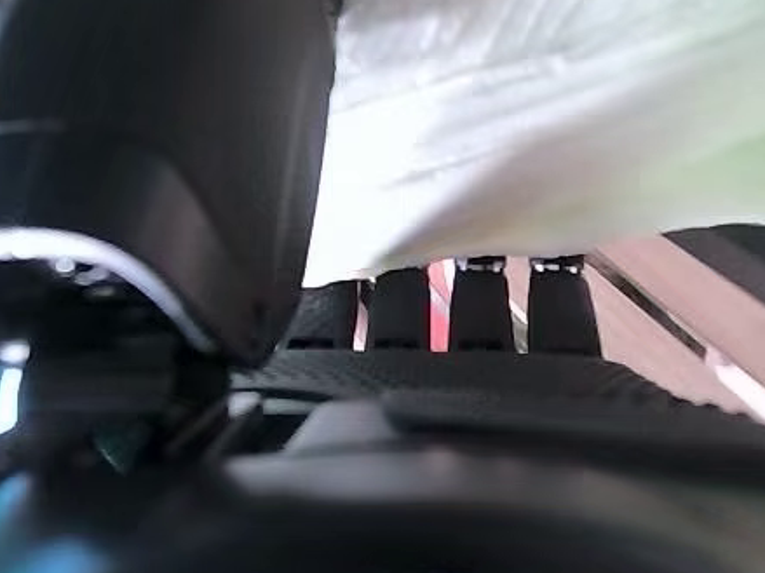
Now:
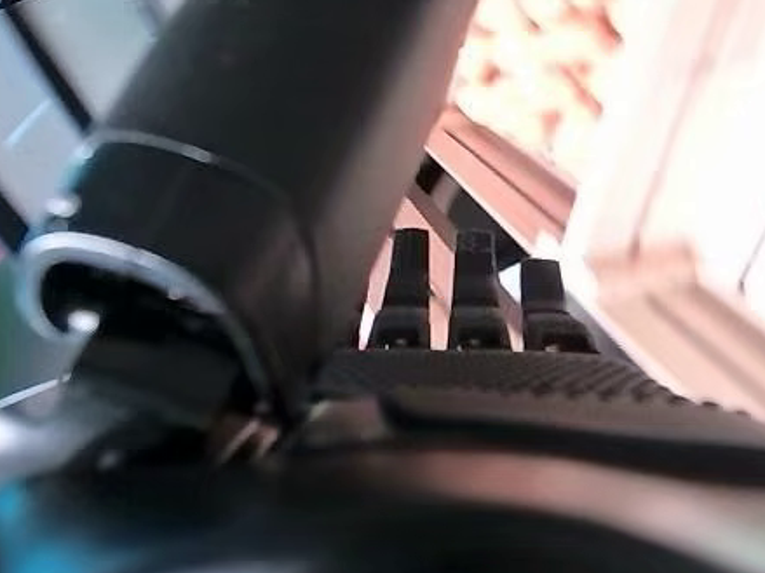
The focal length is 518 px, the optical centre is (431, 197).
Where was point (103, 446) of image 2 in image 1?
on the gripper
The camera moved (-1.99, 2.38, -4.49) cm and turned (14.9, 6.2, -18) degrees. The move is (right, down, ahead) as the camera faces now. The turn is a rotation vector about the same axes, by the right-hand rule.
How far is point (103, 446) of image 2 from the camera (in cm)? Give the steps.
Match in image 1: it moves with the camera, so can't triangulate
Estimated depth ≈ 4.9 cm
